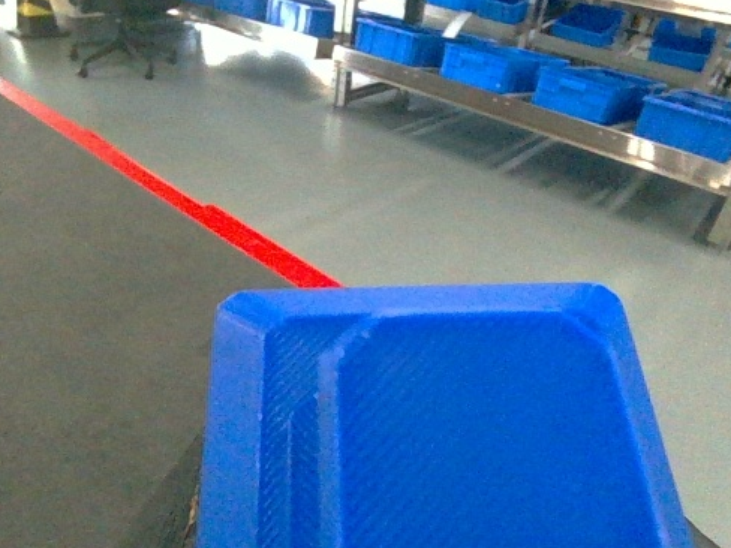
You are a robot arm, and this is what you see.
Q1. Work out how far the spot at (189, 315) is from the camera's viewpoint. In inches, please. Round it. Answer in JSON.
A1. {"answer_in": 20}

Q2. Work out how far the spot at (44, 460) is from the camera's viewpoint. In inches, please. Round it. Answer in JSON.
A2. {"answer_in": 14}

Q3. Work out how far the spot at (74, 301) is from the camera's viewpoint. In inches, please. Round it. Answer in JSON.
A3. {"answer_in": 20}

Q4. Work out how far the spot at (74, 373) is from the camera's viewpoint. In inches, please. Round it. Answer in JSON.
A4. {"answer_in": 17}

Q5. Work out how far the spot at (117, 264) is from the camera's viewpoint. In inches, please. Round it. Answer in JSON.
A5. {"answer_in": 22}

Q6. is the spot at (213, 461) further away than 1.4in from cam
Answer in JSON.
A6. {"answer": true}

